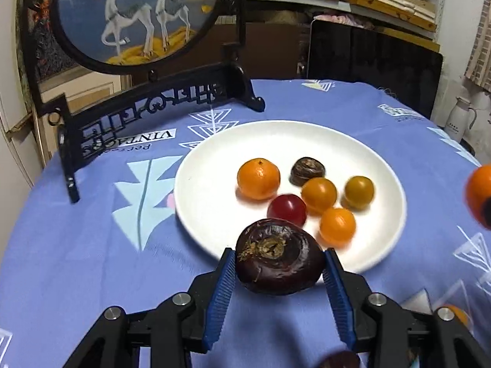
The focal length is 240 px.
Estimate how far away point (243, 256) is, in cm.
11.2
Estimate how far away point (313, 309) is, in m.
0.184
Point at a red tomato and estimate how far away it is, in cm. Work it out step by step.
Position in the image: (289, 207)
Endpoints: (271, 202), (306, 214)
Size in pixels = sqrt((306 - 271)**2 + (214 - 202)**2) = 37 px
Actual size ~ 3.4 cm
Distance from the camera = focal length * actual size / size in pixels = 240 * 3.4 / 37 = 22.1 cm
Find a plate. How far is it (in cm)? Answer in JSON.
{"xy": [212, 212], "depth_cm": 24.0}
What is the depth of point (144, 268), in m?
0.194
